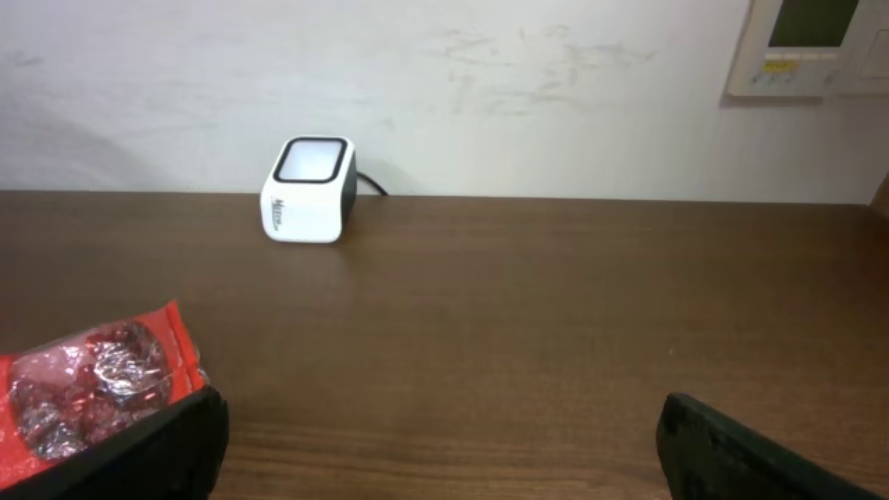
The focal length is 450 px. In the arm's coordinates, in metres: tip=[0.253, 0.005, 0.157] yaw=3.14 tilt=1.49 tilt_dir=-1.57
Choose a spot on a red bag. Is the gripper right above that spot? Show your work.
Red bag: pixel (90, 382)
Going straight down, the gripper lands: below the image
Gap right in the image ≈ -0.207 m
Gap up in the image ≈ 0.125 m
Image right, in the arm's axes = (cos(yaw), sin(yaw)) = (cos(3.14), sin(3.14)) = (-1.000, 0.002)
Image up, in the arm's axes = (-sin(yaw), cos(yaw)) = (-0.002, -1.000)
Move = gap right * image right + gap up * image up = -0.207 * (-1.000, 0.002) + 0.125 * (-0.002, -1.000) = (0.207, -0.125) m
Goal = tip + move = (0.253, 0.005) + (0.207, -0.125) = (0.460, -0.120) m
Length of the move = sqrt(0.207^2 + (-0.125)^2) = 0.242 m
Lined up (within 0.02 m)? 0.242 >= 0.02, so no
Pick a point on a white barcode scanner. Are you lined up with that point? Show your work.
White barcode scanner: pixel (307, 199)
Going straight down, the gripper lands: below the image
Gap right in the image ≈ -0.145 m
Gap up in the image ≈ 0.384 m
Image right, in the arm's axes = (cos(yaw), sin(yaw)) = (cos(3.14), sin(3.14)) = (-1.000, 0.002)
Image up, in the arm's axes = (-sin(yaw), cos(yaw)) = (-0.002, -1.000)
Move = gap right * image right + gap up * image up = -0.145 * (-1.000, 0.002) + 0.384 * (-0.002, -1.000) = (0.144, -0.384) m
Goal = tip + move = (0.253, 0.005) + (0.144, -0.384) = (0.397, -0.379) m
Length of the move = sqrt(0.144^2 + (-0.384)^2) = 0.410 m
Lined up (within 0.02 m)? 0.410 >= 0.02, so no
